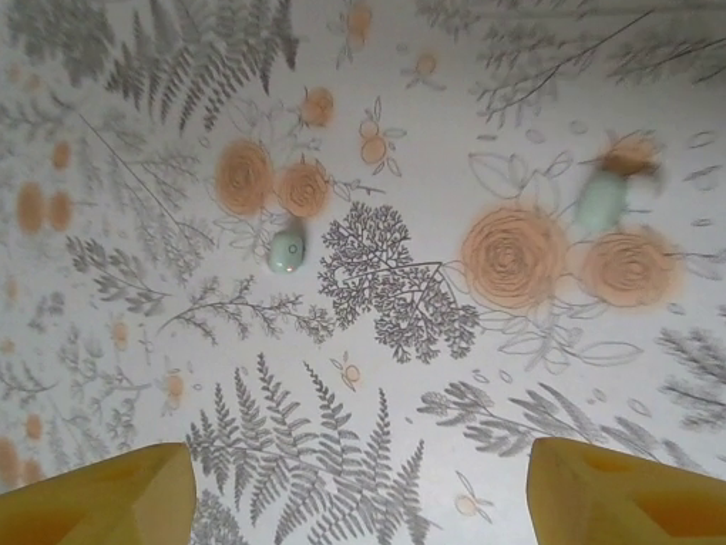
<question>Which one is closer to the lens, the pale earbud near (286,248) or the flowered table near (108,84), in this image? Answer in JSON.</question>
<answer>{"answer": "pale earbud"}</answer>
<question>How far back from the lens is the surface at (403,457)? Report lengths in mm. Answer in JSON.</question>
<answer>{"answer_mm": 248}</answer>
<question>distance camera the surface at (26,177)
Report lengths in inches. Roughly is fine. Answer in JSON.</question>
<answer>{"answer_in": 16}</answer>
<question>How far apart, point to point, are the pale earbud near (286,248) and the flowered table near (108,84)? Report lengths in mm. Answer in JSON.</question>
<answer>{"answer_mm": 185}</answer>
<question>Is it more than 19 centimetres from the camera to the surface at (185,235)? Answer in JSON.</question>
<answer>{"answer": true}</answer>
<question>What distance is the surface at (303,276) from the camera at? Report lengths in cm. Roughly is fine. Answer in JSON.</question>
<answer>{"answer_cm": 27}</answer>
